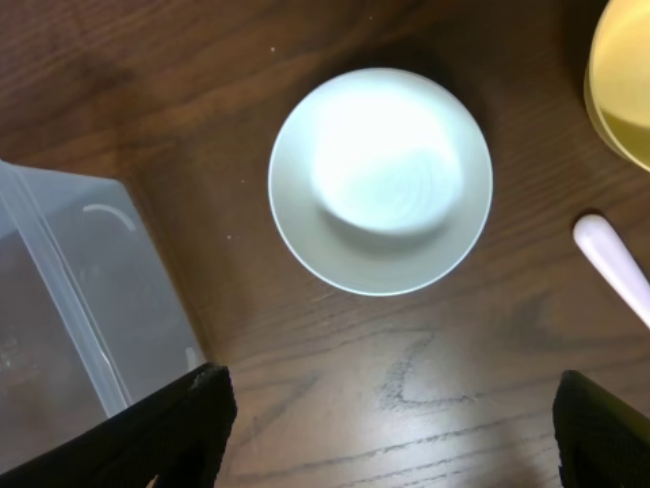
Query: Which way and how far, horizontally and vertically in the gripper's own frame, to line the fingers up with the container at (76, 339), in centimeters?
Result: The gripper should go 14.5 cm to the left and 5.4 cm down.
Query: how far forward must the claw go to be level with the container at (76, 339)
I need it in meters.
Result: It's 0.092 m.
